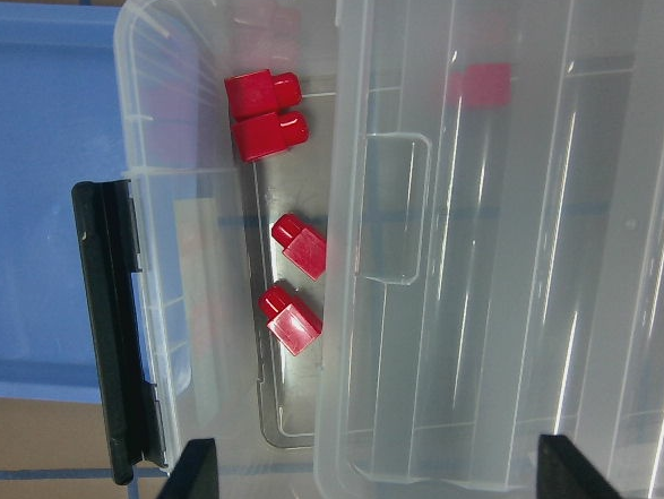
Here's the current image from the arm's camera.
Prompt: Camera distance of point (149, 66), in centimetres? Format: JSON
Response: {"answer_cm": 29.9}

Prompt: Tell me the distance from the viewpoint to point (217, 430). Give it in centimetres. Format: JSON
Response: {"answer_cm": 37.3}

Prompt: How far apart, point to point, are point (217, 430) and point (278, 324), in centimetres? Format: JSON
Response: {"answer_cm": 10.0}

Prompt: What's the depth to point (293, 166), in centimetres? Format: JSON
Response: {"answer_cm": 45.3}

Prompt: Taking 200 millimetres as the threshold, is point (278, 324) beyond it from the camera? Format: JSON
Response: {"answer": true}

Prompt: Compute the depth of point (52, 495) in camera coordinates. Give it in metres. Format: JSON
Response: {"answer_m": 0.503}

